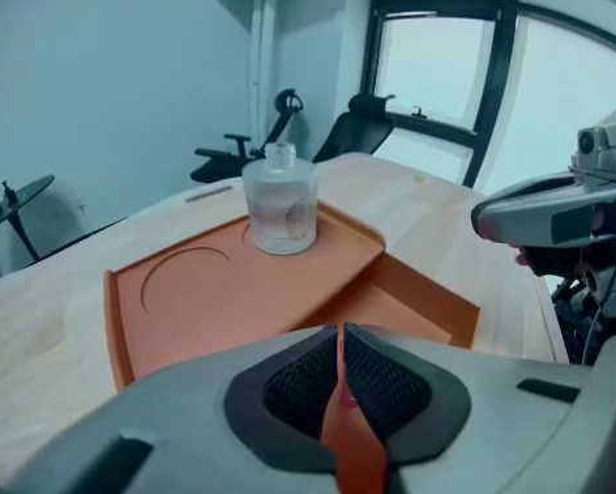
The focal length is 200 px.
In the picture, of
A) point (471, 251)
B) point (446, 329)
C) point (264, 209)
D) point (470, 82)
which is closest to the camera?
point (264, 209)

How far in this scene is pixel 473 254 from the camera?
0.291 m

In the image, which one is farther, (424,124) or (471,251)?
(424,124)

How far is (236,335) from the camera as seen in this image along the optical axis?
124mm

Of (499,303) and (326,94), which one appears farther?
(326,94)

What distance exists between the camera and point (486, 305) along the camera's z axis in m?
0.209

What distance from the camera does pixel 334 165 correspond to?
636 mm

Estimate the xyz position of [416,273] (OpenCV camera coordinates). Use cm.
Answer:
(10.7, 2.8, 17.8)

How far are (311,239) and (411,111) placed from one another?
1.408 meters

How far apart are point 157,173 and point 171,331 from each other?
1.976 m

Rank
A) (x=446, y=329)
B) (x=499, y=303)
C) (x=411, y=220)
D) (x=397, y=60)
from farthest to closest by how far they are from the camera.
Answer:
(x=397, y=60) > (x=411, y=220) > (x=499, y=303) > (x=446, y=329)

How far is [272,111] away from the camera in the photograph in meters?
1.458

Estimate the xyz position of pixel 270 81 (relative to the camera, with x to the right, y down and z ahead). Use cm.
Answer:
(-34.0, -132.4, 128.9)

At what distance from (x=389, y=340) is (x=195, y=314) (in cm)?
12.8

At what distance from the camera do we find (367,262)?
17.9cm

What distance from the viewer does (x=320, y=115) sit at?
1.246m

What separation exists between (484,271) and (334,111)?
1.316m

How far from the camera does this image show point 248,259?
17.8 centimetres

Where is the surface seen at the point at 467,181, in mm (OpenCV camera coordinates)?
(939, -378, 902)

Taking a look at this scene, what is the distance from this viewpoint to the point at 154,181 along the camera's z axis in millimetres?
1506

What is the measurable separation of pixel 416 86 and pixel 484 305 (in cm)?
141.4

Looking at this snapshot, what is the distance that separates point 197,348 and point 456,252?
0.382 m

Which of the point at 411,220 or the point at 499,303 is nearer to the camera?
the point at 499,303
